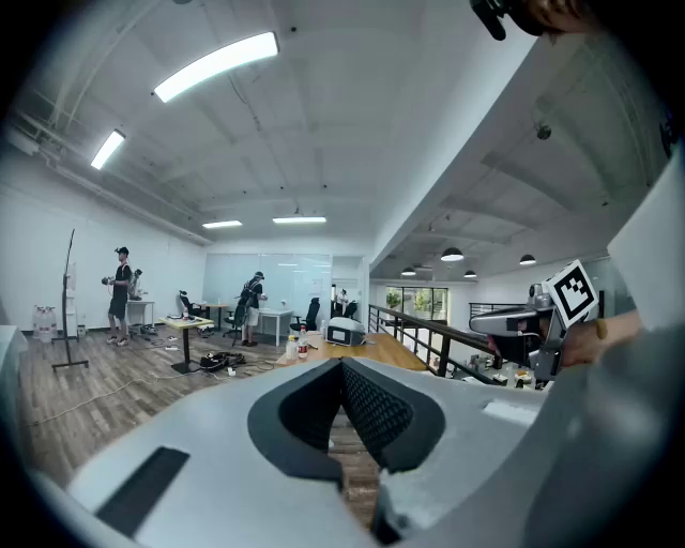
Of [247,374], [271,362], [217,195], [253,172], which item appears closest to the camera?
[247,374]

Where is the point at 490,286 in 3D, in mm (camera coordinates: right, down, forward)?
(7010, 517, 6016)

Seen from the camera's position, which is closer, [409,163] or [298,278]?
[409,163]

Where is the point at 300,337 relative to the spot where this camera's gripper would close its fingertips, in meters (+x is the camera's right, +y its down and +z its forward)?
(-0.315, 0.411, 1.030)

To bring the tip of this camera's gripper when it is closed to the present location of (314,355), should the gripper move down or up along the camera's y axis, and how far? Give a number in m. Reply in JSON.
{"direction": "down", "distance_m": 0.570}

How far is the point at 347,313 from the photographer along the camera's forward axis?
220.53 inches

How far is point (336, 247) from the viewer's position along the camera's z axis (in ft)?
15.438

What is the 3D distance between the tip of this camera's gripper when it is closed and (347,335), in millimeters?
1409

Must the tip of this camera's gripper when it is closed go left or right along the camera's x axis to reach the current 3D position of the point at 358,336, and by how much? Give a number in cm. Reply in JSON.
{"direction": "right", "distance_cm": 14.5}

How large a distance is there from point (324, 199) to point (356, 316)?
155.90 inches

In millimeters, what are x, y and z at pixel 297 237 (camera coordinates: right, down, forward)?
(-1364, -1176, 4796)

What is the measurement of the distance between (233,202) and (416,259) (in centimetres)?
696.6

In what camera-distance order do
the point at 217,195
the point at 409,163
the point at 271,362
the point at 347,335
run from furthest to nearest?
the point at 217,195 → the point at 271,362 → the point at 409,163 → the point at 347,335

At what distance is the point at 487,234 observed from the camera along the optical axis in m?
4.713

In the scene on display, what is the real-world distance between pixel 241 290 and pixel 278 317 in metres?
2.017

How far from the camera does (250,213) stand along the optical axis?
4.550 meters

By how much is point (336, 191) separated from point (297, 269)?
2.429m

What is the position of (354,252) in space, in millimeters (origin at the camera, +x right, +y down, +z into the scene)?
(387, -680, 4669)

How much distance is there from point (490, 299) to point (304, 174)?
351.14 inches

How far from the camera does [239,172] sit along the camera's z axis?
2988 mm

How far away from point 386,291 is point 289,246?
456.3 cm

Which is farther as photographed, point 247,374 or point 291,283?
point 291,283

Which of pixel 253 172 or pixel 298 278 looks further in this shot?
pixel 298 278

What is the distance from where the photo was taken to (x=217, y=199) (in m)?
3.848

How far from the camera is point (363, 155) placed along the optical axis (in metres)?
2.681

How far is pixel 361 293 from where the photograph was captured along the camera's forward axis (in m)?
4.880

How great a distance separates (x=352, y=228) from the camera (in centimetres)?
478.0
